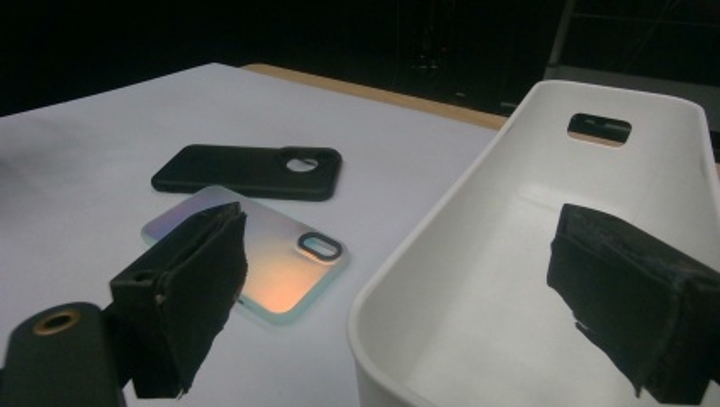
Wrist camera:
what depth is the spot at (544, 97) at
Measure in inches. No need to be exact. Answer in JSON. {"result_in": 11}
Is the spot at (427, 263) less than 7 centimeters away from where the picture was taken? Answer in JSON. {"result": false}
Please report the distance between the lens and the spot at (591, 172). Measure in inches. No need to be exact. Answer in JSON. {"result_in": 12}
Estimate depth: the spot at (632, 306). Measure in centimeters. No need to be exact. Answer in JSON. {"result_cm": 7}
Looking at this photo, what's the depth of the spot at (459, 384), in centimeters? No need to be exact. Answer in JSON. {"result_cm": 18}
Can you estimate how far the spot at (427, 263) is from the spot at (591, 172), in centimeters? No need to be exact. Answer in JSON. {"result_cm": 22}
